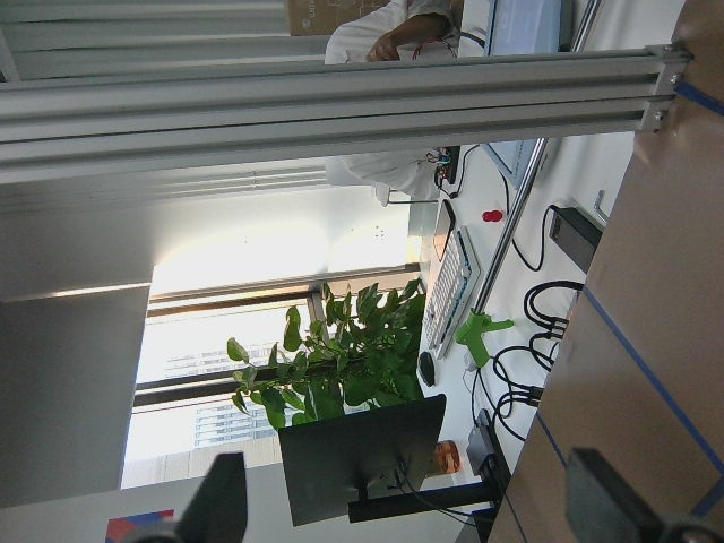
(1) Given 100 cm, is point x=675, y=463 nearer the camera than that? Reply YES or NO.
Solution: YES
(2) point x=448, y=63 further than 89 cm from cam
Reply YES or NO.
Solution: NO
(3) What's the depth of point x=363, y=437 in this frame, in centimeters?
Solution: About 99.3 cm.
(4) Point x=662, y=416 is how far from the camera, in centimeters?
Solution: Estimated at 50.1 cm.
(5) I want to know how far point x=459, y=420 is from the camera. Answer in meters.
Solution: I'd say 1.359 m.
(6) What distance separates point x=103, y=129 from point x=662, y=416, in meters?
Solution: Roughly 0.539 m in a straight line.
